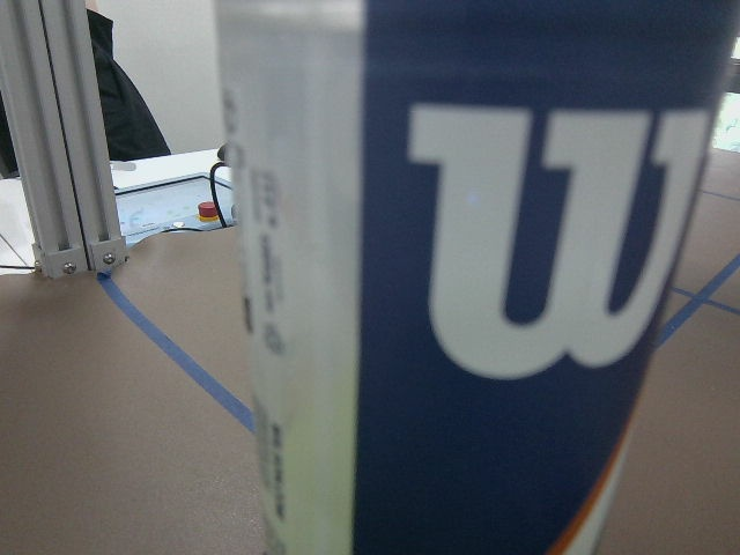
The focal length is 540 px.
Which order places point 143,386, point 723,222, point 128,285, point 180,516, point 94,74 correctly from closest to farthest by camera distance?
point 180,516 → point 143,386 → point 94,74 → point 128,285 → point 723,222

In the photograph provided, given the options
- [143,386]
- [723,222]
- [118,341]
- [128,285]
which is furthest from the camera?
[723,222]

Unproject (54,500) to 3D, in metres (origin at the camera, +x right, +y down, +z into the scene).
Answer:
(-0.153, 0.107, 0.260)

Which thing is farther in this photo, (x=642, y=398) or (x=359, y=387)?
(x=642, y=398)

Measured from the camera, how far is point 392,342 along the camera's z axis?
0.331 ft

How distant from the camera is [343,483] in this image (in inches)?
4.55

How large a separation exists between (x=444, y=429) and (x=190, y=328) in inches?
13.05

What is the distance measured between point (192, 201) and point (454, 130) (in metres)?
0.82

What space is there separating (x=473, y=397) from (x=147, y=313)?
1.194 feet

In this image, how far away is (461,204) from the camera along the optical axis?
0.326 feet

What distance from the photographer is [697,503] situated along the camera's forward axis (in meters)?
0.28

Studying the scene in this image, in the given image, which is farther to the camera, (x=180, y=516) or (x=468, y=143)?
(x=180, y=516)

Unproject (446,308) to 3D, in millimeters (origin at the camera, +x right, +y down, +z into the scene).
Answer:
(15, 5, 104)

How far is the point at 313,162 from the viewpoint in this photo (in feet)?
0.33

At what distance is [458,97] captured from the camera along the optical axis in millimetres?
95

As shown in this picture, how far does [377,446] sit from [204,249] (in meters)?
0.45

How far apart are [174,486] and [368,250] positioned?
0.23m

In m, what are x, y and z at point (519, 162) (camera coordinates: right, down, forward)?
(0.028, -0.022, 0.098)

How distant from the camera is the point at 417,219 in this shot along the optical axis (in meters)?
0.10

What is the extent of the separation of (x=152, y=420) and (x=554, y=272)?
276 mm

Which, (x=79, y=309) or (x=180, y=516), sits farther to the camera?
(x=79, y=309)

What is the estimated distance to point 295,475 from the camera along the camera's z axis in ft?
0.43

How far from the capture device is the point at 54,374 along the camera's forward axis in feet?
1.13
